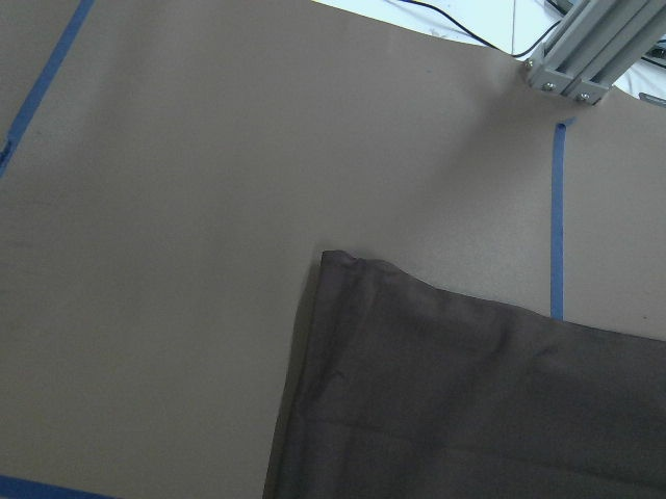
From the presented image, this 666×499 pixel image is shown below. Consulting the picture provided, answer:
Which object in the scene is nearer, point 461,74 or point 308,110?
point 308,110

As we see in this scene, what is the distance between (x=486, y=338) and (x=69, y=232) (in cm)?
28.6

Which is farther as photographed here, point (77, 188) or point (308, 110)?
point (308, 110)

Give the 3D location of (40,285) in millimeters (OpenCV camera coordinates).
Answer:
(-180, 20, 296)

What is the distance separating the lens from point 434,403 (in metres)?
0.312

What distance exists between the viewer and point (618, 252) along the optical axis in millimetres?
384

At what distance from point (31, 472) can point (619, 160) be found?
0.485 meters

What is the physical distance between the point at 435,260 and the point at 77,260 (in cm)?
24.1

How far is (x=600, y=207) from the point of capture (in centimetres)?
39.7

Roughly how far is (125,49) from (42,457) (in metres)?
0.287

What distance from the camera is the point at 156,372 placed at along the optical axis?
291mm

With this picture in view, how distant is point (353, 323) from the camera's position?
321mm

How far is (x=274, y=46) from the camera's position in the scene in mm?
395

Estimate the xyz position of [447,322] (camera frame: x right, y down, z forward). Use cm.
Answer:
(7.9, 4.9, 33.4)

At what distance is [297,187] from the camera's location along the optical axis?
1.158 ft

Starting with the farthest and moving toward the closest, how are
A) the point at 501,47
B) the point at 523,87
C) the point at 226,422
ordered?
the point at 501,47 → the point at 523,87 → the point at 226,422

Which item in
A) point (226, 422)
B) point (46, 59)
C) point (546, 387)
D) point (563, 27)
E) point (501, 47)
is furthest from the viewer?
point (501, 47)

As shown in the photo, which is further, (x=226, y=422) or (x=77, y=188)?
(x=77, y=188)

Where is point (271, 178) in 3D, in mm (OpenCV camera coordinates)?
(-45, -54, 352)

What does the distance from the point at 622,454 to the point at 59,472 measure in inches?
13.74

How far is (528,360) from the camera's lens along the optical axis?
335mm

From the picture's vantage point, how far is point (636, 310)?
36.8 cm

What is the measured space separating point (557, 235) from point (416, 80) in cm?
17.2
